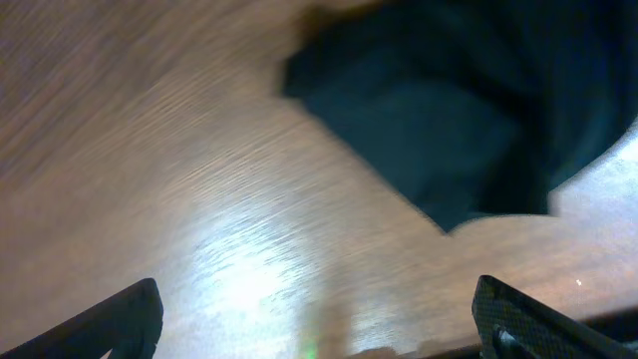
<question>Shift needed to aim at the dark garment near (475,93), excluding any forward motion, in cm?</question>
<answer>The offset is 6.8 centimetres right and 4.5 centimetres up.</answer>
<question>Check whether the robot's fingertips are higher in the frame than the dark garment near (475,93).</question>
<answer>No.</answer>
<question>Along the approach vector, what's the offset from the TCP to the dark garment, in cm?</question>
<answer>Roughly 7.1 centimetres.</answer>
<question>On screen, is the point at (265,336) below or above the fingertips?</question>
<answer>In the photo, the point at (265,336) is below the fingertips.</answer>
